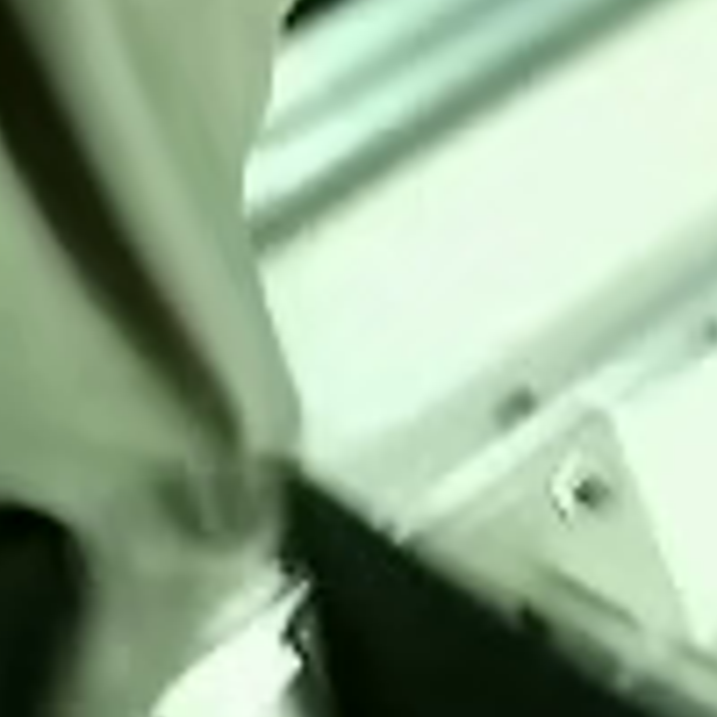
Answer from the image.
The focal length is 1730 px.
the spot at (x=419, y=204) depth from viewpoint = 42 cm
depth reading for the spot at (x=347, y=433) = 43 cm
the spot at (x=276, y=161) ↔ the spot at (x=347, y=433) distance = 7 cm
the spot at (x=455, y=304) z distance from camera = 43 cm
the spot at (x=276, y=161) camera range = 40 cm
